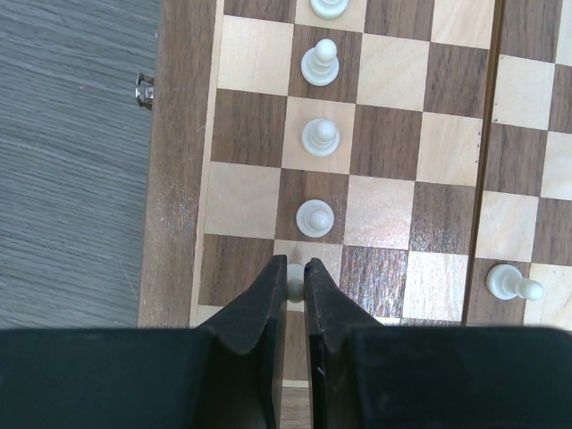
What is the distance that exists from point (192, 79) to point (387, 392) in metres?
0.16

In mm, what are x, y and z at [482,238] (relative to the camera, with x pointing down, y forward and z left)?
(11, 171, -89)

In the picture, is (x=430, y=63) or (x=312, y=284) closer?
(x=312, y=284)

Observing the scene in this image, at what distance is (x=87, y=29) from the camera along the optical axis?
18.4 centimetres

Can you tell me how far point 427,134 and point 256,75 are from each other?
79 mm

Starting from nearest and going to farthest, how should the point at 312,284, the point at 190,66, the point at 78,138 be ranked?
1. the point at 312,284
2. the point at 190,66
3. the point at 78,138

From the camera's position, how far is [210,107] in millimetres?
164

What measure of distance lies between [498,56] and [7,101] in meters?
0.23

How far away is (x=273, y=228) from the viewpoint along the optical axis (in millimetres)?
166

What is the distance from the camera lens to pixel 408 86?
0.17 meters

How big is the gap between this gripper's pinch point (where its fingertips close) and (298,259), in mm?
18

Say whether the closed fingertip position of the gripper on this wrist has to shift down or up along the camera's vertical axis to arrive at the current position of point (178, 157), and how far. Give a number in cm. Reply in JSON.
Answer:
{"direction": "up", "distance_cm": 4.4}

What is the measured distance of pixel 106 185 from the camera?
7.36 inches

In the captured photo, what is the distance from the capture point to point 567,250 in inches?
6.85

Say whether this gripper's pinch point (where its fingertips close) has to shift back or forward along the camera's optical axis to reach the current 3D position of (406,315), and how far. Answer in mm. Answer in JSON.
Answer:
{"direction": "forward", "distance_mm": 21}

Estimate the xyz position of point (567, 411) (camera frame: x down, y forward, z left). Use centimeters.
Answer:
(1.5, 2.8, -2.1)

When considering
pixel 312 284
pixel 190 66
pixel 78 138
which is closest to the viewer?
pixel 312 284

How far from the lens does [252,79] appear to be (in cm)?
16.4

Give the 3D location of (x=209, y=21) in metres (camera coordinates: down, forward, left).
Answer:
(-0.081, 0.163, 0.032)

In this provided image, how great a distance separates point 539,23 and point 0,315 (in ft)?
0.93

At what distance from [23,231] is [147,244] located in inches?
2.70

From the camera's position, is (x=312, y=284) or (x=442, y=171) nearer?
(x=312, y=284)

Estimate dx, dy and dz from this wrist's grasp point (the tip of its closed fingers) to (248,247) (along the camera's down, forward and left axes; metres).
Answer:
(-0.006, 0.017, 0.019)

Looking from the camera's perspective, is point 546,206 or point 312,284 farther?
point 546,206

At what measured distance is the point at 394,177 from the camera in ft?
0.55

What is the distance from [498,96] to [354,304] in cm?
13.2

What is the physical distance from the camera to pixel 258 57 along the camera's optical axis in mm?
164
